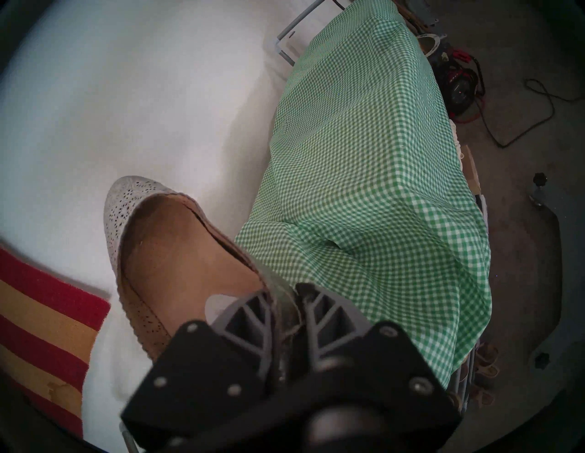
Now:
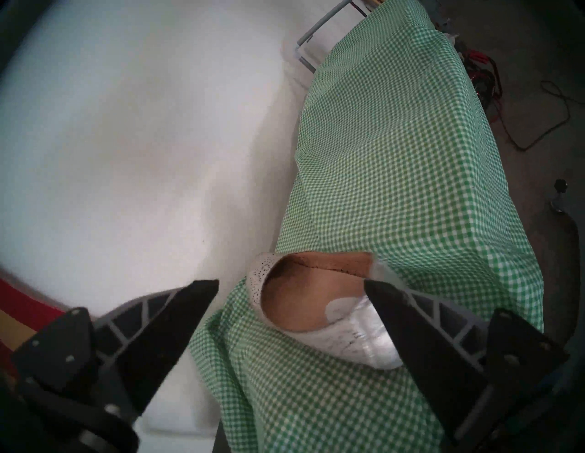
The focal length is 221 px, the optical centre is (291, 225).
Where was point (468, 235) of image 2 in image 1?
[394, 184]
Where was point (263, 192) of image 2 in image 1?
[240, 175]
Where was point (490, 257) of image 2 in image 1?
[415, 202]
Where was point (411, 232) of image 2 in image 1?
[350, 189]
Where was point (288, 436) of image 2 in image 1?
hidden
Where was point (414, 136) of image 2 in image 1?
[365, 111]
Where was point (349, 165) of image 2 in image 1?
[311, 143]
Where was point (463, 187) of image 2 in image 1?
[394, 146]
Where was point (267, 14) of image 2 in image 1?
[251, 11]
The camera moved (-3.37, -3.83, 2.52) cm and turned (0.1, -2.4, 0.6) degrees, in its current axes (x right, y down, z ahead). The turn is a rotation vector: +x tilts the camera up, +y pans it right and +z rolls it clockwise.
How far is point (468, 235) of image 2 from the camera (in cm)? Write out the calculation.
Match in image 1: (394, 184)
Lens distortion: too large to triangulate
Estimated depth: about 13.7 cm
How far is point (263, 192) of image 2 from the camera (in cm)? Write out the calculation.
Match in image 1: (240, 175)
Lens distortion: small
Corrected for the turn = (240, 175) rotated by (-0.1, 2.4, -0.6) degrees = (249, 176)
Disparity in y = 176 - 192 = -16 px
Pixels from centre = 176 - 225 = -49 px
Depth = (focal length * move down - pixels from centre * move ahead) / disparity = (221 * (-3.83) - (-49) * 2.52) / (-16) = (-846.43 - (-123.48)) / (-16) = -722.95 / (-16) = 45.2 cm
